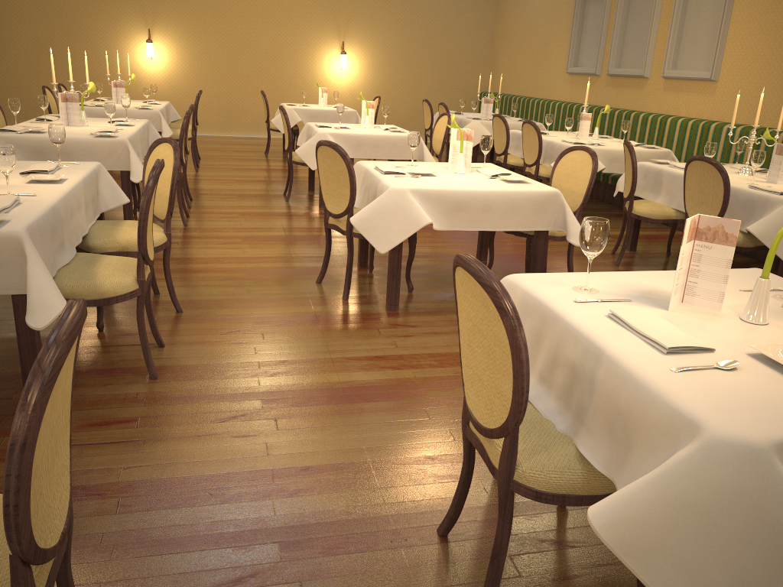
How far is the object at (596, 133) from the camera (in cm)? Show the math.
Edges: (607, 104), (592, 139)
True span: about 40.9 cm
Span in the image = sqrt((607 - 592)^2 + (139 - 104)^2) = 38 px
Focal length: about 680 px
Distance = focal length * true span / span in the image = 680 * 40.9 / 38 = 731.9 cm
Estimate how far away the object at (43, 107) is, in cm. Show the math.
Edges: (41, 94), (45, 121)
True span: about 24.1 cm
Span in the image = sqrt((45 - 41)^2 + (121 - 94)^2) = 27 px
Distance = focal length * true span / span in the image = 680 * 24.1 / 27 = 607.0 cm
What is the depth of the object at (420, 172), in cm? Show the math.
Edges: (407, 173), (435, 174)
True span: about 17.5 cm
Span in the image = sqrt((435 - 407)^2 + (174 - 173)^2) = 28 px
Distance = focal length * true span / span in the image = 680 * 17.5 / 28 = 425.0 cm
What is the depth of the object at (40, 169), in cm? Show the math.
Edges: (20, 171), (59, 169)
True span: about 21.0 cm
Span in the image = sqrt((59 - 20)^2 + (171 - 169)^2) = 39 px
Distance = focal length * true span / span in the image = 680 * 21.0 / 39 = 366.2 cm
